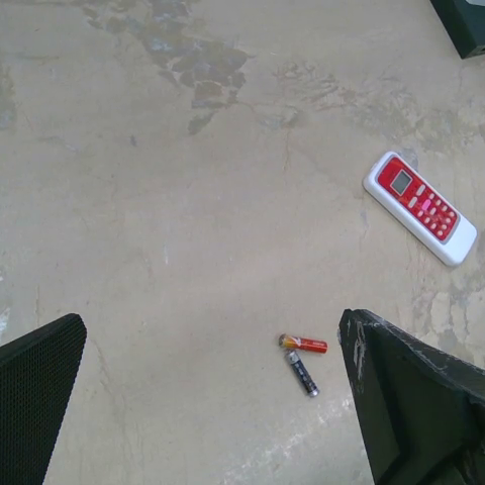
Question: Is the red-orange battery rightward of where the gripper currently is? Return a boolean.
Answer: True

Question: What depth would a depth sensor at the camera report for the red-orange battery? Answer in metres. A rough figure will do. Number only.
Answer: 0.37

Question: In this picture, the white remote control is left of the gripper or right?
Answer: right

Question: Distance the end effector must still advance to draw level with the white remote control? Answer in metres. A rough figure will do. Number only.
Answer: 0.25

